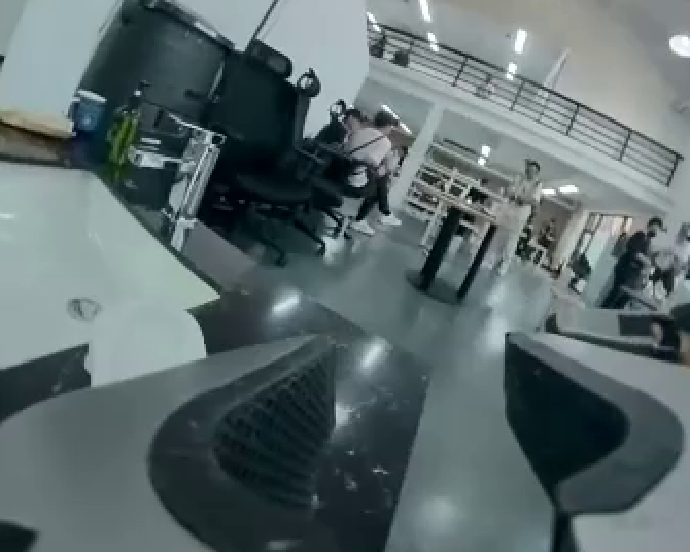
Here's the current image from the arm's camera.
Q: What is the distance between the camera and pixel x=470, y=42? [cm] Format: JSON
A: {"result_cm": 491.0}
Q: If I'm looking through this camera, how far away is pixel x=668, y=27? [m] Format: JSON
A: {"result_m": 2.462}
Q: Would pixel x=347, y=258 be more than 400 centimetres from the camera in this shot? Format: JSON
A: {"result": false}
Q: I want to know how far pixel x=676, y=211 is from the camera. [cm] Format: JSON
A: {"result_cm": 362.4}
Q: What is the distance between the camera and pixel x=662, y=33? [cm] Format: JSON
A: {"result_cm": 269.0}
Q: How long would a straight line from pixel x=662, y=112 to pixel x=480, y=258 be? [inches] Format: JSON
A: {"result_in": 227.2}
